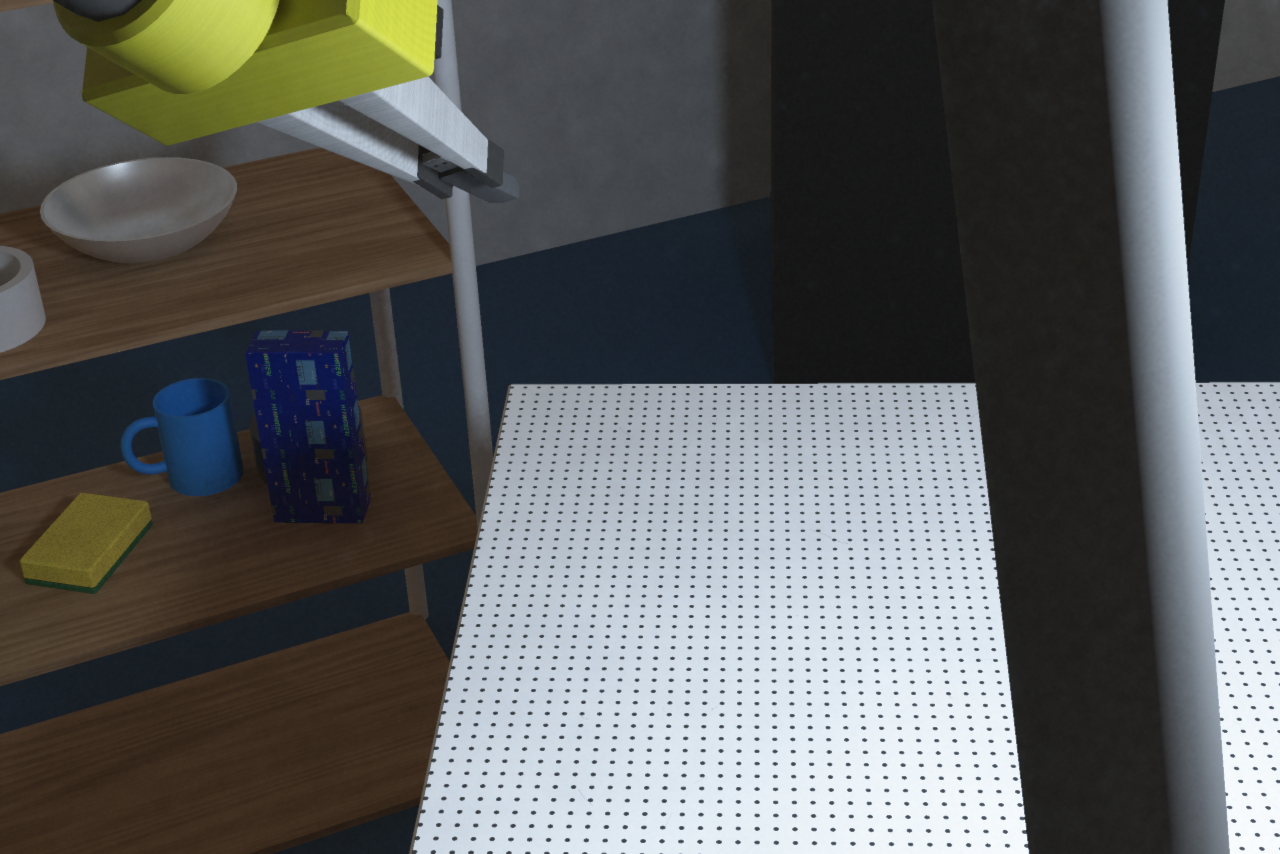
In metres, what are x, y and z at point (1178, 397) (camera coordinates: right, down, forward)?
(0.136, -0.007, 0.472)

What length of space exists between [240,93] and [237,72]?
0.017 metres

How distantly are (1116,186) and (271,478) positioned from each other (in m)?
1.319

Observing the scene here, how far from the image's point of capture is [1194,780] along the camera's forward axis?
504 millimetres

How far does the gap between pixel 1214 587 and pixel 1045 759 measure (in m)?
0.527

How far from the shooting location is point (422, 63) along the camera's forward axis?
0.694 meters

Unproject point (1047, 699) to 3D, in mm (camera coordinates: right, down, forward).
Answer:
(110, 73, 503)

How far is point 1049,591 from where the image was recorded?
1.602 feet

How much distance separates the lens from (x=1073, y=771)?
1.656 feet

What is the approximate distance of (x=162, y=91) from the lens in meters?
0.716

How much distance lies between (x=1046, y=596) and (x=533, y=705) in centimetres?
48.6

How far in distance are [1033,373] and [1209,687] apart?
10.5cm

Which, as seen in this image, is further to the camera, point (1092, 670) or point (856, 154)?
point (856, 154)

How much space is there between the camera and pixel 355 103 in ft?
2.428

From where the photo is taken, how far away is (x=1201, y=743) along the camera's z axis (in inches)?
19.77

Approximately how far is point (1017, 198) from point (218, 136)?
2.162 metres

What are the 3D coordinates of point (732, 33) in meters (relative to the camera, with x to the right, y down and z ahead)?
(0.136, -0.578, 2.746)

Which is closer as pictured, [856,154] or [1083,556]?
[1083,556]

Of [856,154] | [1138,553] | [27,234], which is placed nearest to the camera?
[1138,553]

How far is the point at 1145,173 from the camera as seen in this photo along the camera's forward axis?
0.450m

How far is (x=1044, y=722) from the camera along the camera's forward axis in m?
0.507

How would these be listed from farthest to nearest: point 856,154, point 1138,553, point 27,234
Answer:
point 856,154 → point 27,234 → point 1138,553
